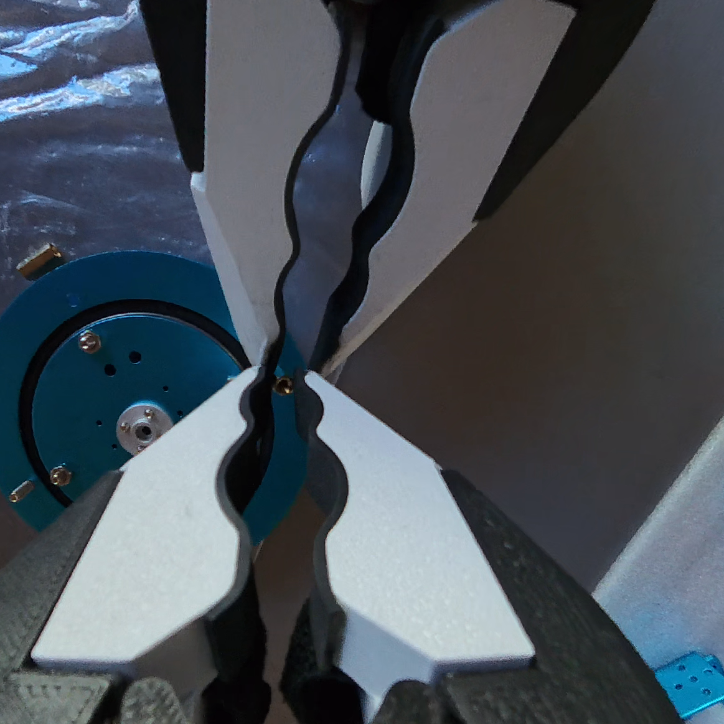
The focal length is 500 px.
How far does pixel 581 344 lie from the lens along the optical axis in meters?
0.219

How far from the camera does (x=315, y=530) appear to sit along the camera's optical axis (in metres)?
0.211

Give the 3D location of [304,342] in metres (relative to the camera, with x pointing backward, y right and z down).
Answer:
(-0.199, -0.024, -0.006)

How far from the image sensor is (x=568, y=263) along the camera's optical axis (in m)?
0.212

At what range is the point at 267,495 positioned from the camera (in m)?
0.180

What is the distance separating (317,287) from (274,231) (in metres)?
0.076

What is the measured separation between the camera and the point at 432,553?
0.254ft

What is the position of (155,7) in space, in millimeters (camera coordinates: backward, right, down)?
(-91, -37, -61)

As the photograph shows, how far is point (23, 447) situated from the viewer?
16.1 centimetres

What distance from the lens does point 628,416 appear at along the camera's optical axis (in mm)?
227

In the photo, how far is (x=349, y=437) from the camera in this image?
104mm

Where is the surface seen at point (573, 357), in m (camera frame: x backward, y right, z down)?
(-0.219, 0.082, 0.001)

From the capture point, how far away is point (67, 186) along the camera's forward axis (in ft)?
0.575

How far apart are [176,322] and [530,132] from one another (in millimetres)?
113
